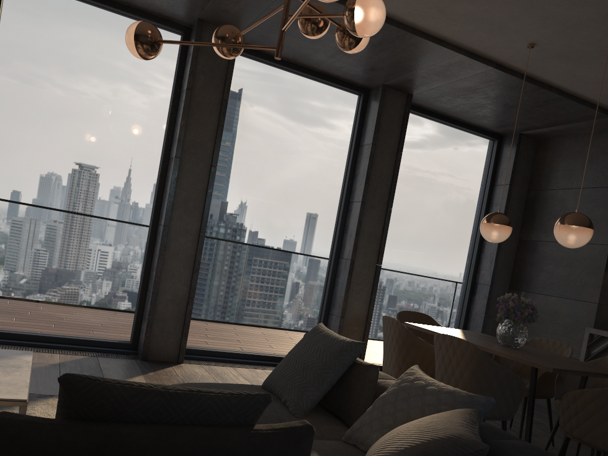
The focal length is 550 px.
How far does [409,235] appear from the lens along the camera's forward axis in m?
6.24

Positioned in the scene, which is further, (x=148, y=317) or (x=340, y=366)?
(x=148, y=317)

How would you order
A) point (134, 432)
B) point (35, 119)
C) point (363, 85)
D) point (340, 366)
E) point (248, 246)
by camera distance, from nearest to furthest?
point (134, 432), point (340, 366), point (35, 119), point (248, 246), point (363, 85)

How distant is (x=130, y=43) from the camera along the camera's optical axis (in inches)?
114

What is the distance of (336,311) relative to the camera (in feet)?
18.5

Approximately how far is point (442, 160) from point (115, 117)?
3582 millimetres

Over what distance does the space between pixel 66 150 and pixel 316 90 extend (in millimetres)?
2459

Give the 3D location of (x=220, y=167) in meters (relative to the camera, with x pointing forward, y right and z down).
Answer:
(5.31, -0.80, -0.57)

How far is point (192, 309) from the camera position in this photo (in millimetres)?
5224

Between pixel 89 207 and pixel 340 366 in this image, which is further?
pixel 89 207

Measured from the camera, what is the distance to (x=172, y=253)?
487 centimetres

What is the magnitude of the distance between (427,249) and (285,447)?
5.20 meters

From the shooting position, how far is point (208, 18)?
16.0ft

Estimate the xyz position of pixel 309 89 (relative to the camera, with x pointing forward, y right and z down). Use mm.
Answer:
(5685, 60, -1388)

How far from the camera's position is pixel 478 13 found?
403 cm

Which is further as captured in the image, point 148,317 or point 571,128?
point 571,128

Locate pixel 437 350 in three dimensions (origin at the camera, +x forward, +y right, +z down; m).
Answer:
(3.36, 0.83, 0.76)

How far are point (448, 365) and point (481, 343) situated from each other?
0.63 m

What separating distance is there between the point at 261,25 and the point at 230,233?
1.88 m

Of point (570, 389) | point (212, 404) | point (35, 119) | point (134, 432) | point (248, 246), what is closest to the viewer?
point (134, 432)

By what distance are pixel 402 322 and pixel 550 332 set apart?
209cm

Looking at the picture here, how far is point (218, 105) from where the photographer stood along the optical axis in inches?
198

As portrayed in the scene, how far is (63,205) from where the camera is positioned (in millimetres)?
4744
